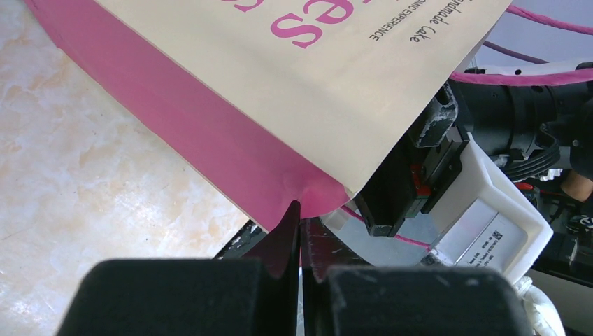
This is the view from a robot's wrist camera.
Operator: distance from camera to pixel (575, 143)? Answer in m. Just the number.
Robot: 0.156
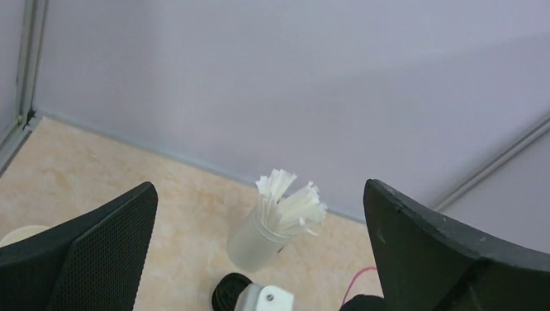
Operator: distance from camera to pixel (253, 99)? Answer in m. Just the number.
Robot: 0.863
